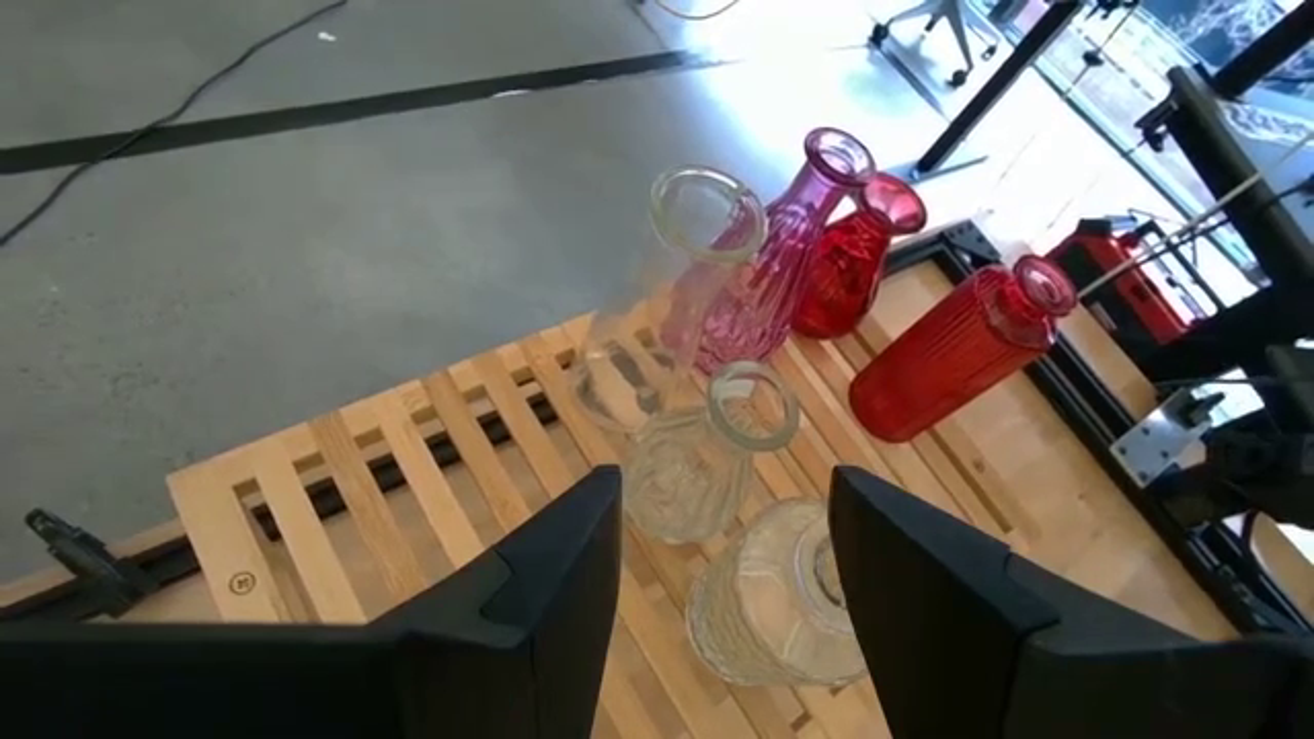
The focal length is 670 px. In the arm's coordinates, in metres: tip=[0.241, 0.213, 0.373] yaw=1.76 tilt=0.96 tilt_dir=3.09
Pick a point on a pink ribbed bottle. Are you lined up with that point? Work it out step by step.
Pink ribbed bottle: pixel (750, 315)
Where the gripper would land if lowered straight down: (525, 683)
Offset right in the picture: about 0.093 m
Offset up in the picture: about 0.179 m
Picture right, in the arm's axes = (cos(yaw), sin(yaw)) = (cos(1.76), sin(1.76)) = (-0.188, 0.982)
Picture up, in the arm's axes = (-sin(yaw), cos(yaw)) = (-0.982, -0.188)
Move = offset right * picture right + offset up * picture up = 0.093 * (-0.188, 0.982) + 0.179 * (-0.982, -0.188) = (-0.193, 0.058) m
Target = tip + move = (0.241, 0.213) + (-0.193, 0.058) = (0.048, 0.271) m
Distance to move = sqrt((-0.193)^2 + 0.058^2) = 0.202 m
Lined up (within 0.02 m)? 0.202 >= 0.02, so no
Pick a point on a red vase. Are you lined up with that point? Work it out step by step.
Red vase: pixel (842, 280)
Where the gripper would land if lowered straight down: (525, 683)
Offset right in the picture: about 0.155 m
Offset up in the picture: about 0.217 m
Picture right, in the arm's axes = (cos(yaw), sin(yaw)) = (cos(1.76), sin(1.76)) = (-0.188, 0.982)
Picture up, in the arm's axes = (-sin(yaw), cos(yaw)) = (-0.982, -0.188)
Move = offset right * picture right + offset up * picture up = 0.155 * (-0.188, 0.982) + 0.217 * (-0.982, -0.188) = (-0.242, 0.111) m
Target = tip + move = (0.241, 0.213) + (-0.242, 0.111) = (-0.001, 0.324) m
Distance to move = sqrt((-0.242)^2 + 0.111^2) = 0.266 m
Lined up (within 0.02 m)? 0.266 >= 0.02, so no
